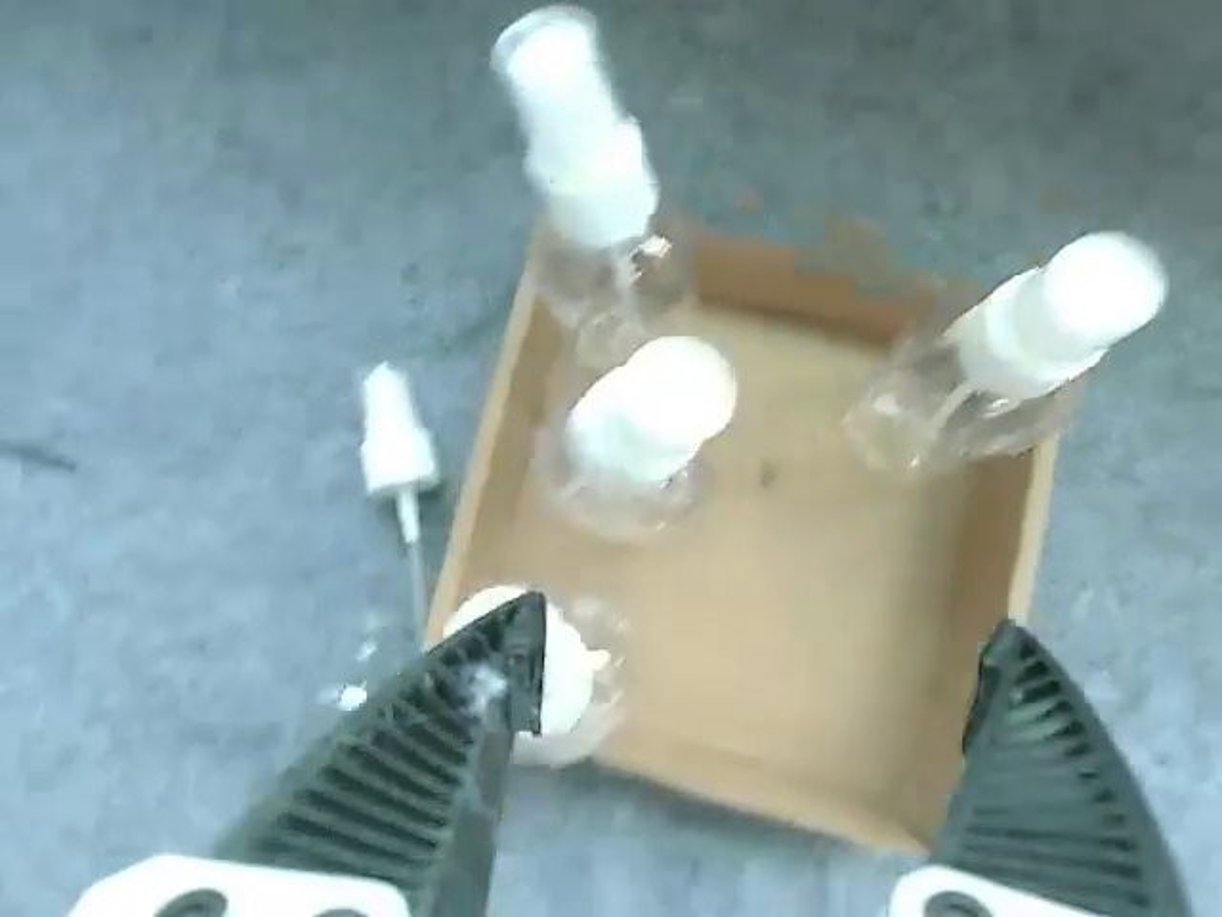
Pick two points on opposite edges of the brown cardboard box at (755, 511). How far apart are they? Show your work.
Physical size ≈ 18.3 cm
Opposite edges: (678, 790), (834, 227)
Apparent size = √((834 − 678)² + (790 − 227)²) = 584 px
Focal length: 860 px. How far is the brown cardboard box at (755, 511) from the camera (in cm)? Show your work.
Depth = focal length × physical size ÷ apparent size = 860 × 18.3 ÷ 584 = 26.9 cm
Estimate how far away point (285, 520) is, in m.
0.282
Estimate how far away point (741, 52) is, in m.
0.300
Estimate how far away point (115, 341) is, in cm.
29.5
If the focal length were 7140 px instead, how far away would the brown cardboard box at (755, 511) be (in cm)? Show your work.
Depth = focal length × physical size ÷ apparent size = 7140 × 18.3 ÷ 584 = 223.7 cm
